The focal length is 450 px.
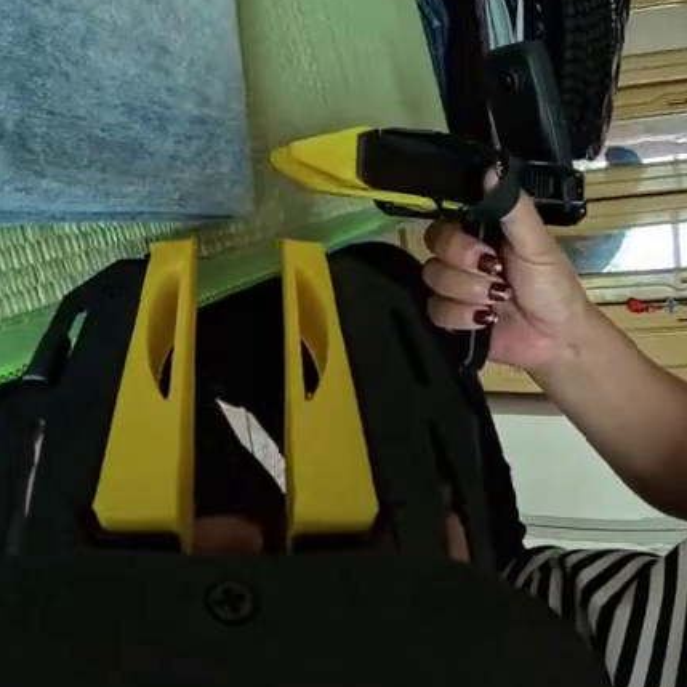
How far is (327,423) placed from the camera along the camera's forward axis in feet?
0.267

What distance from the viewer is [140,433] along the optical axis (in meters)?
0.072

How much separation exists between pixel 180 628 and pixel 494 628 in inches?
1.59

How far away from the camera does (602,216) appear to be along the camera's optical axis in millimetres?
1578

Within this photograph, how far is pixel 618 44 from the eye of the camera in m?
0.652

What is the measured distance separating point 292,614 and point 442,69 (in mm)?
923

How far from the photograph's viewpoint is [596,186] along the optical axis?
154.2 centimetres

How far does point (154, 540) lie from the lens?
0.063 meters

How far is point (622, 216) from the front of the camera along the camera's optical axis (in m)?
1.545

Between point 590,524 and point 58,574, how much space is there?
2475 millimetres

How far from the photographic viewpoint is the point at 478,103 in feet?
2.541

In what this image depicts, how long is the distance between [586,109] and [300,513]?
3.035 ft

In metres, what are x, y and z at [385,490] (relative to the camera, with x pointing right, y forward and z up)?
(0.007, 0.074, -0.024)

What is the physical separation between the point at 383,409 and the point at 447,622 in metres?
0.040

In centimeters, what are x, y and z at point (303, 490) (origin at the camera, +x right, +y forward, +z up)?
(-0.6, 7.1, -2.4)

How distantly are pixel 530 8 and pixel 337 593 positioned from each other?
0.968 meters

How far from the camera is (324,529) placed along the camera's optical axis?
0.227 feet

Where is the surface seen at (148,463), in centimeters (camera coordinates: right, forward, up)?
(-3.1, 6.9, -2.1)
